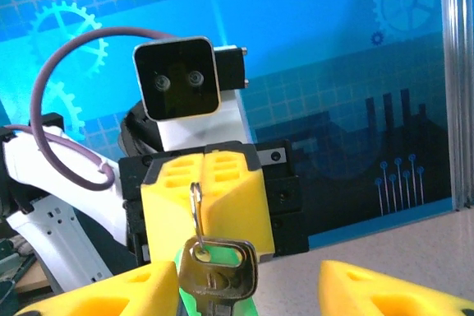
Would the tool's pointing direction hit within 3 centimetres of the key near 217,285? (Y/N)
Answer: Y.
